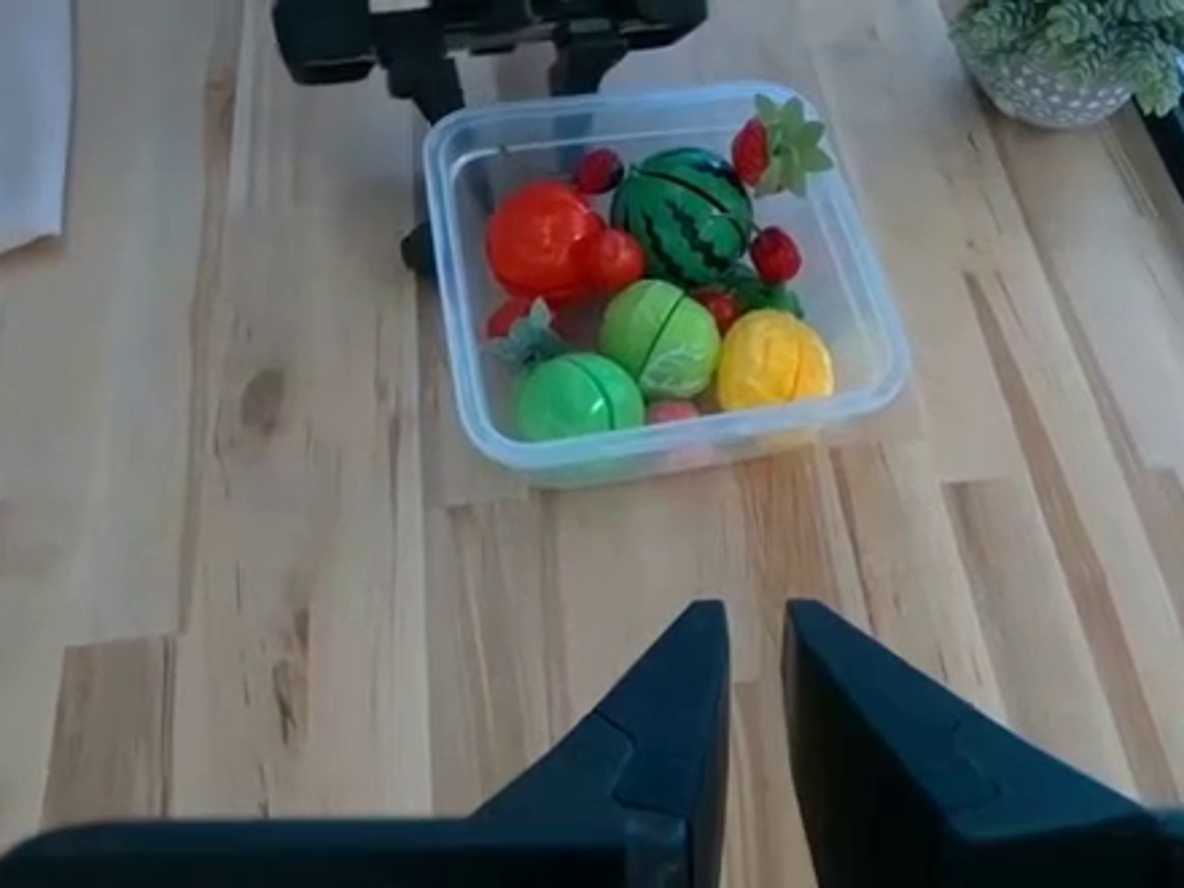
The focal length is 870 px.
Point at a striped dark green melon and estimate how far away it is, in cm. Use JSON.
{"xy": [682, 200], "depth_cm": 38.1}
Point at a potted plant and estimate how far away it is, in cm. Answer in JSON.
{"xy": [1064, 55], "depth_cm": 43.5}
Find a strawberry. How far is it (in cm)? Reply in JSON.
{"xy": [770, 246], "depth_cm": 40.1}
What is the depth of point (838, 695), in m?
0.08
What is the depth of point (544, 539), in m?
0.38
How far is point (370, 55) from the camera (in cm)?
35.4
